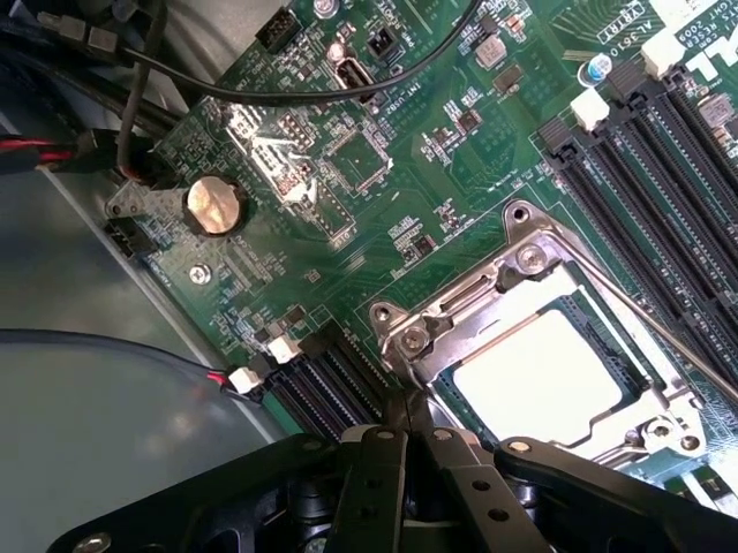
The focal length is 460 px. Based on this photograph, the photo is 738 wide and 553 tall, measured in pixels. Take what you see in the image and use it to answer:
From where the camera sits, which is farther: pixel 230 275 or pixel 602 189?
pixel 230 275

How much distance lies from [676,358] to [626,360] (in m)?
0.02

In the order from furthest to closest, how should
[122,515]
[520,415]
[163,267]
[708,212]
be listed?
1. [163,267]
2. [520,415]
3. [708,212]
4. [122,515]

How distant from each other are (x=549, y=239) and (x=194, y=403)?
0.13 m

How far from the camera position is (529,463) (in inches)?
3.84

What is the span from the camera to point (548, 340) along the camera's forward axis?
0.461 feet

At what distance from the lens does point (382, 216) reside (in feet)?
0.49

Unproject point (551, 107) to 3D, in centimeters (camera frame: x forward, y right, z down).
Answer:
(13.2, 5.4, -5.1)

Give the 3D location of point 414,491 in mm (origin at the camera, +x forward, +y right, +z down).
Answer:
(113, 12, 53)

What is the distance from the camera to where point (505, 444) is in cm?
10.6

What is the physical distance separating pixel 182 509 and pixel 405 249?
9.9 centimetres

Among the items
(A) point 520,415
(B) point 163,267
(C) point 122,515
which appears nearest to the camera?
(C) point 122,515

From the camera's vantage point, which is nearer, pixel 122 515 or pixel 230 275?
pixel 122 515

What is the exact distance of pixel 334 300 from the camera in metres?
0.16

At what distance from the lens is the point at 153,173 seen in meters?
0.15

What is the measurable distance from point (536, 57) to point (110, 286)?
0.16 meters

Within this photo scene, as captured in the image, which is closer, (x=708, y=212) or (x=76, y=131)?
(x=708, y=212)

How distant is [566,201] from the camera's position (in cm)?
13.7

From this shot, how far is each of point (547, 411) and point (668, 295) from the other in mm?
51

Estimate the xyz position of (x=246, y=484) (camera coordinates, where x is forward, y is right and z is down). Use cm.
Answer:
(8.9, -2.4, 4.0)

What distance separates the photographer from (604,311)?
0.456ft

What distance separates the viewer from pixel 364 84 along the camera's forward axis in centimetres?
12.8

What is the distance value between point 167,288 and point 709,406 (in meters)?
0.19
